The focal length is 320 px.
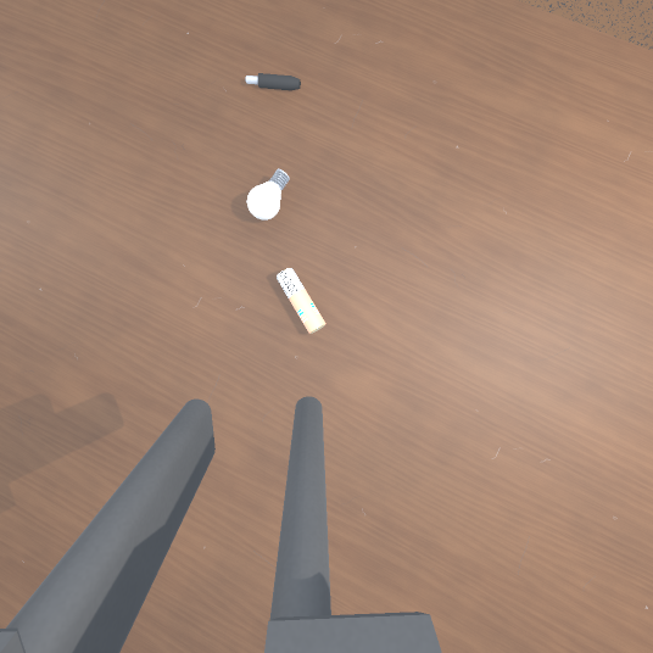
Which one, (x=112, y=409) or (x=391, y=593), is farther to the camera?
(x=112, y=409)

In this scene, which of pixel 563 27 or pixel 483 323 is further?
pixel 563 27

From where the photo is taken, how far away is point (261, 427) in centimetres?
24.2

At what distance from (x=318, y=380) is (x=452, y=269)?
5.20 inches

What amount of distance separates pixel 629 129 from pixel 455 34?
6.17 inches

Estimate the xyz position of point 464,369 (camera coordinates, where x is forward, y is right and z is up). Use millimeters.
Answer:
(239, 103, -32)

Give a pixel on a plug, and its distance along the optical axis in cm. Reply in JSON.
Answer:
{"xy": [274, 82], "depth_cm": 26.1}

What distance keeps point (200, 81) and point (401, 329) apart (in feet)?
0.874

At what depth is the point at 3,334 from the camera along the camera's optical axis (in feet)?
0.846

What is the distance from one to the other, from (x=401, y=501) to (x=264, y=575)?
0.110m

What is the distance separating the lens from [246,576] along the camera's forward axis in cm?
23.1

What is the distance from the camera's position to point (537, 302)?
0.242m

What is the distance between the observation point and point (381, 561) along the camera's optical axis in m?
0.228

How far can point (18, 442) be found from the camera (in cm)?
24.8

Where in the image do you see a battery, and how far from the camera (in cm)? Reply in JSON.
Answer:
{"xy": [300, 300], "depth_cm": 23.6}

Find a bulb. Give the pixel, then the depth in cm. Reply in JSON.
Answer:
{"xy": [267, 196], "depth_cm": 23.5}

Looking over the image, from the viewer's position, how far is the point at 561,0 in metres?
1.274

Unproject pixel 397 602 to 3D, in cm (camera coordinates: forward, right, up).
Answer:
(22.5, 5.0, -19.2)

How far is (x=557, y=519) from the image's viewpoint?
22.6 centimetres
